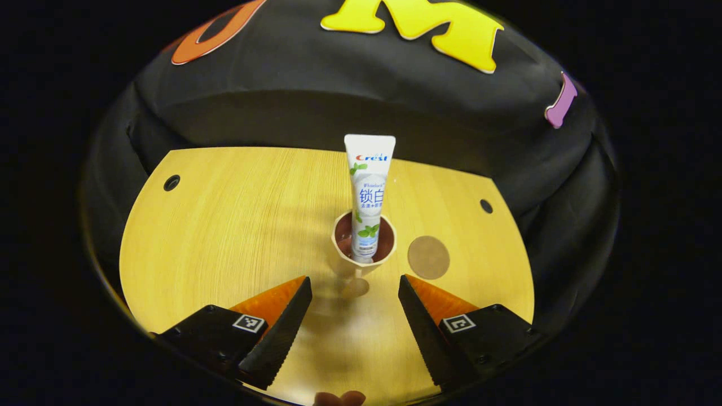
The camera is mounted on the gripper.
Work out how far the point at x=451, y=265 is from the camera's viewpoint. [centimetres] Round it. 29 cm.
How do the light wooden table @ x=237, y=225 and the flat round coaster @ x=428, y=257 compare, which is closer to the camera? The light wooden table.
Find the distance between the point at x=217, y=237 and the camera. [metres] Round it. 0.22 m.
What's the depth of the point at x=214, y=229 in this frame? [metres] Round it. 0.23 m.
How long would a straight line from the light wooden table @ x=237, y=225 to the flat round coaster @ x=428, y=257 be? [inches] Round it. 13 in.
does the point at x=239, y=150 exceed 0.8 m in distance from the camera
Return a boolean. False
